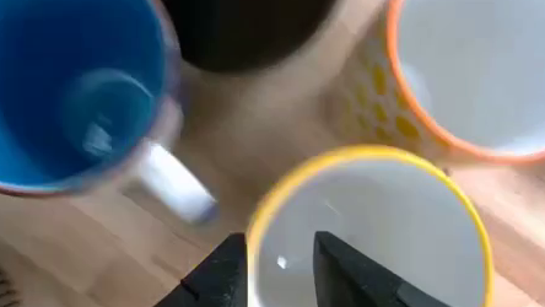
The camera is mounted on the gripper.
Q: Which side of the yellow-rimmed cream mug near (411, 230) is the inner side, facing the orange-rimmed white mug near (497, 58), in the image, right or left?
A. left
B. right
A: B.
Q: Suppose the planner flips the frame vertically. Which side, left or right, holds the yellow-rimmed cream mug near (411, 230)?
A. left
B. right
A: B.
